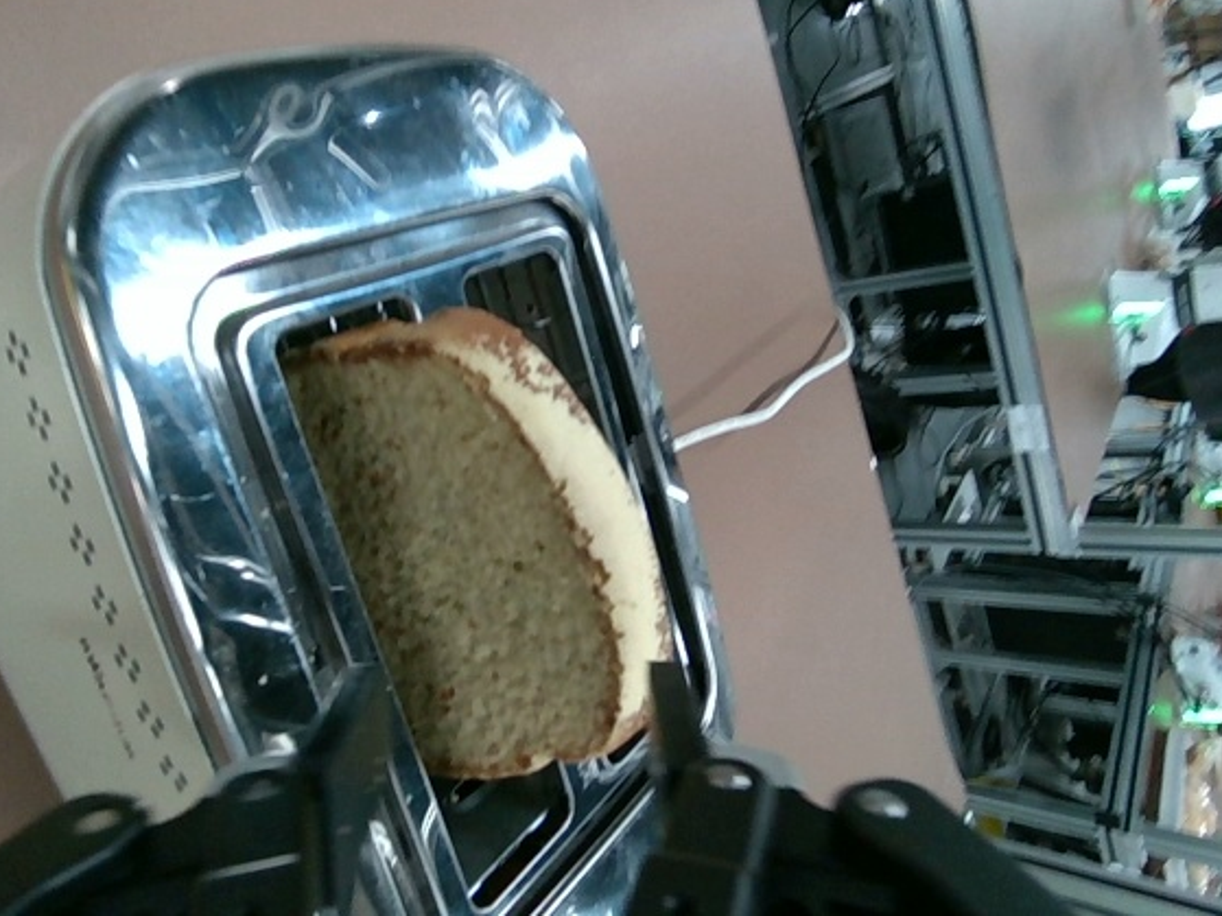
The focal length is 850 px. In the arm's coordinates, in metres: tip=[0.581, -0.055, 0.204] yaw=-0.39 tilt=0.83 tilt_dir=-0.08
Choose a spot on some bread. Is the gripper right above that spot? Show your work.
Bread: at (484, 567)
Where the gripper would land: (422, 680)
Gap right in the image ≈ 0.001 m
Gap up in the image ≈ 0.025 m
Image right, in the arm's axes = (cos(yaw), sin(yaw)) = (cos(-0.39), sin(-0.39)) = (0.925, -0.380)
Image up, in the arm's axes = (-sin(yaw), cos(yaw)) = (0.380, 0.925)
Move = gap right * image right + gap up * image up = 0.001 * (0.925, -0.380) + 0.025 * (0.380, 0.925) = (0.010, 0.023) m
Target = tip + move = (0.581, -0.055) + (0.010, 0.023) = (0.591, -0.032) m
Distance to move = sqrt(0.010^2 + 0.023^2) = 0.025 m
Lined up (within 0.02 m)? 0.025 >= 0.02, so no
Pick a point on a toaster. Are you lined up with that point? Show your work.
Toaster: at (134, 261)
Where the gripper would land: (422, 680)
Gap right in the image ≈ -0.064 m
Gap up in the image ≈ 0.081 m
Image right, in the arm's axes = (cos(yaw), sin(yaw)) = (cos(-0.39), sin(-0.39)) = (0.925, -0.380)
Image up, in the arm's axes = (-sin(yaw), cos(yaw)) = (0.380, 0.925)
Move = gap right * image right + gap up * image up = -0.064 * (0.925, -0.380) + 0.081 * (0.380, 0.925) = (-0.028, 0.099) m
Target = tip + move = (0.581, -0.055) + (-0.028, 0.099) = (0.553, 0.044) m
Distance to move = sqrt((-0.028)^2 + 0.099^2) = 0.103 m
Lined up (within 0.02 m)? 0.103 >= 0.02, so no
